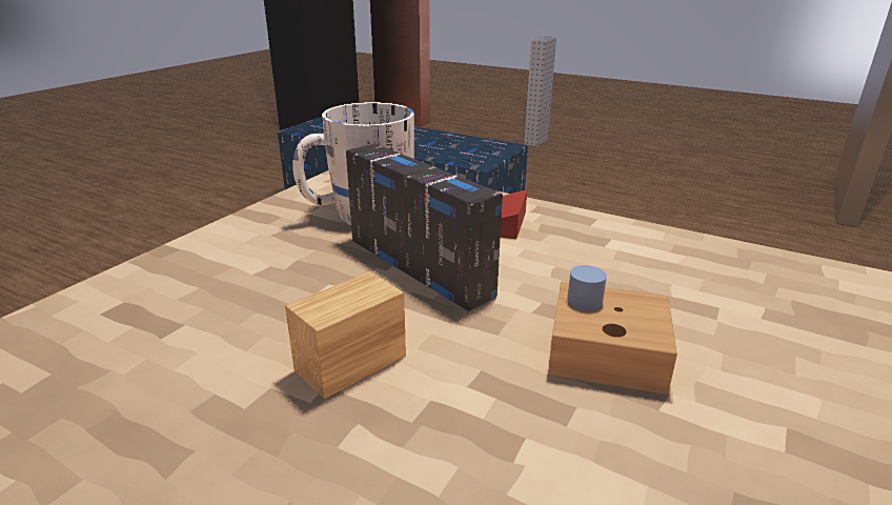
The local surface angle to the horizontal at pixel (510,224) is 90°.
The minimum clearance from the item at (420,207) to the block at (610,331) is 5 cm.
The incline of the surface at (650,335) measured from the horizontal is 0°.
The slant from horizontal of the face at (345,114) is 90°.
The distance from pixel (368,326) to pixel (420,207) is 12 cm.
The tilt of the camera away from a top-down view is 63°.
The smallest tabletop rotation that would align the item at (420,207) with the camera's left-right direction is 49°.
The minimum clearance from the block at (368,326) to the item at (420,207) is 7 cm.
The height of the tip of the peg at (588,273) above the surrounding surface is 2 cm.
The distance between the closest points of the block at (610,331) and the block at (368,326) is 9 cm.
